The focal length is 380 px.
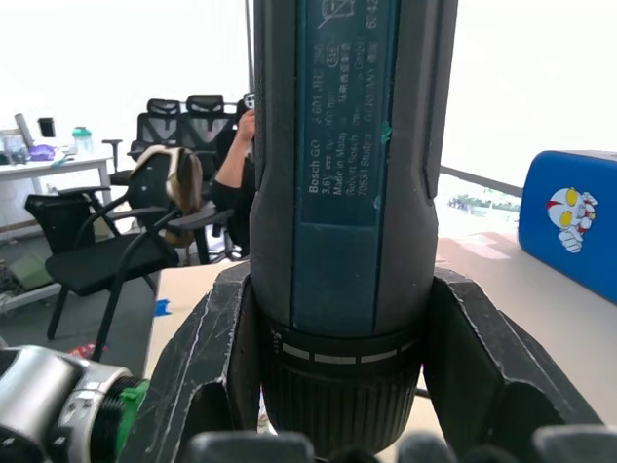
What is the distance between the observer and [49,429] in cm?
22.2

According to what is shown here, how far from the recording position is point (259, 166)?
7.1 cm

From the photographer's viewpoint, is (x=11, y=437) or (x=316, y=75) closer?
(x=316, y=75)

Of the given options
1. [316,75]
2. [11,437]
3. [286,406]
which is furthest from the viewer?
[11,437]

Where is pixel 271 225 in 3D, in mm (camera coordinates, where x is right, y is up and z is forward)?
(-7, 1, 70)

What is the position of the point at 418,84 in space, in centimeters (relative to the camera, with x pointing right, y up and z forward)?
(1.8, 2.3, 6.0)

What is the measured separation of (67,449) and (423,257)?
0.252 m

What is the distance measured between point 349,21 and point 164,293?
563 millimetres

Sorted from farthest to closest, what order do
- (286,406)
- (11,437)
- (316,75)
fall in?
(11,437)
(286,406)
(316,75)

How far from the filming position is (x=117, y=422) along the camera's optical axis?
22.8 cm

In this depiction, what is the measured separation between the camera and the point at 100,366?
0.837 feet

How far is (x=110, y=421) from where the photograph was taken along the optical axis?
227mm

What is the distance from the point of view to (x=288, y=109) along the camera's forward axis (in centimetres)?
6.4

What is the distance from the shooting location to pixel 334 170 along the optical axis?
0.064m

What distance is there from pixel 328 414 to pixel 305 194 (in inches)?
1.82

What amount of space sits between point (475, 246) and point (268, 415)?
72.3cm

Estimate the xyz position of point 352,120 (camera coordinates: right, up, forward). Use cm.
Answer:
(0.7, 1.8, 6.1)

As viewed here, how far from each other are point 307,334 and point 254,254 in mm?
18

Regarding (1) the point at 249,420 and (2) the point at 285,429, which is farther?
(2) the point at 285,429

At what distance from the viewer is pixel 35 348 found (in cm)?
24.5

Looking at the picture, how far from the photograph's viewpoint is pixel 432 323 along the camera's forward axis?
7.9 centimetres

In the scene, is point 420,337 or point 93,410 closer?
point 420,337
